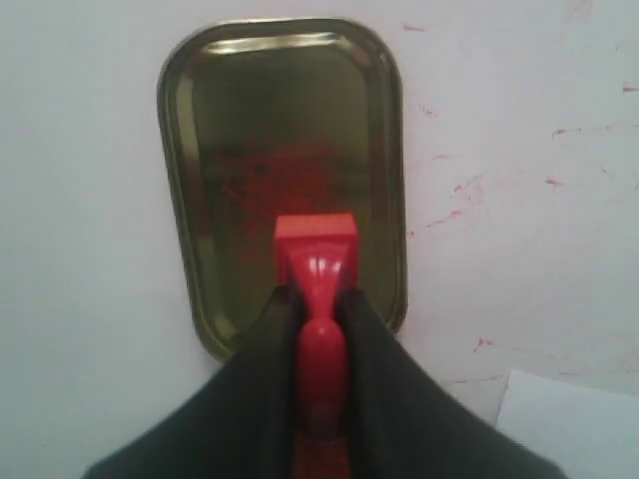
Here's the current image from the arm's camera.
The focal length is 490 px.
In the actual world, point (522, 246) is how far from point (532, 409)? Tell me briefly.
=> roughly 7.8 centimeters
Compare point (532, 409) with point (236, 238): which one is closer to the camera? Tell me briefly.
=> point (236, 238)
Point (388, 142) — depth? Tell me briefly.
=> Its depth is about 19.2 centimeters.
Estimate the camera's range to point (279, 135). Tell me briefly.
=> The camera is 18.7 centimeters from point (279, 135).
Given 12 centimeters, is point (326, 62) nearer the camera than that? Yes or no?
=> no
the depth at point (522, 246)? Tell me briefly.
=> Its depth is about 20.7 centimeters.
Next, the distance between point (236, 238) and point (388, 142). Tell me briefly.
=> ~7.1 centimeters
At what distance from the camera does point (406, 189) appear? Tell me briefly.
=> Roughly 19.8 centimeters.
